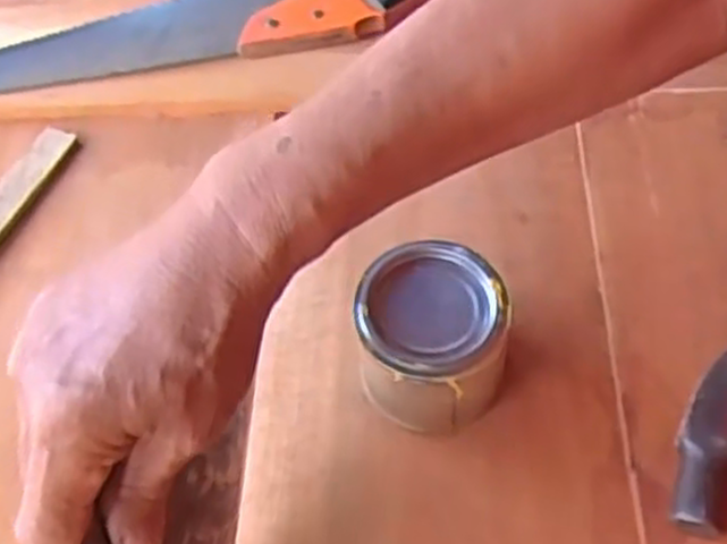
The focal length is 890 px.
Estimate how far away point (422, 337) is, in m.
0.403
